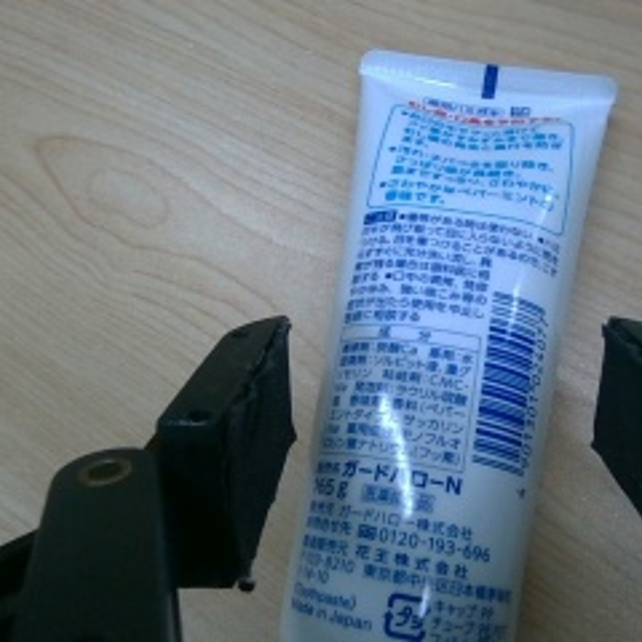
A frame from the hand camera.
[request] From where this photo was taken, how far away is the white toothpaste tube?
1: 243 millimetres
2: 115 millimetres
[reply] 2
